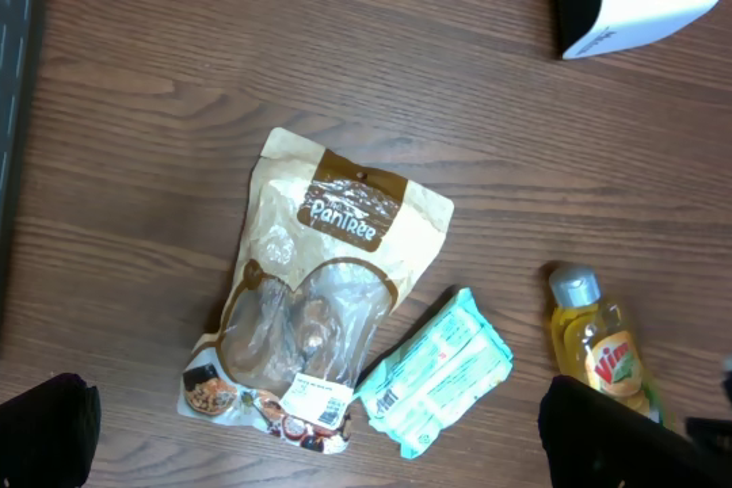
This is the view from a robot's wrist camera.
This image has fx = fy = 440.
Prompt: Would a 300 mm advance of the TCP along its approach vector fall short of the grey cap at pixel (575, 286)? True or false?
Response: false

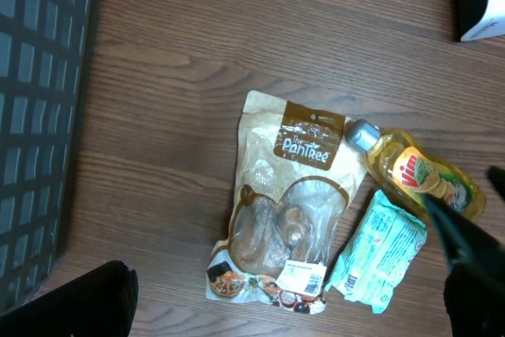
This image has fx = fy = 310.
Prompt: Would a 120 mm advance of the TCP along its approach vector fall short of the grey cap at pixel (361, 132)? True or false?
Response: true

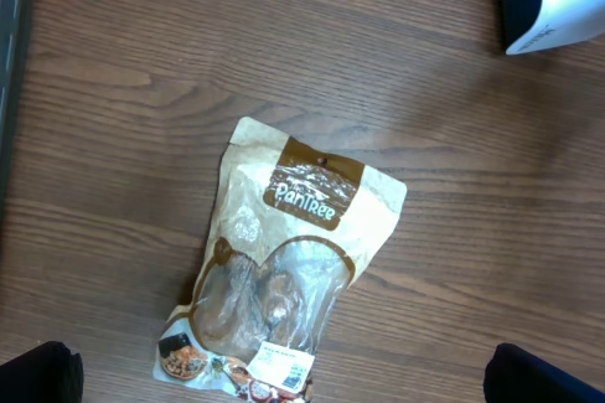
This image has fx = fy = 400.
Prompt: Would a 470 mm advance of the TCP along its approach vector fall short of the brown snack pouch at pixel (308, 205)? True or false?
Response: false

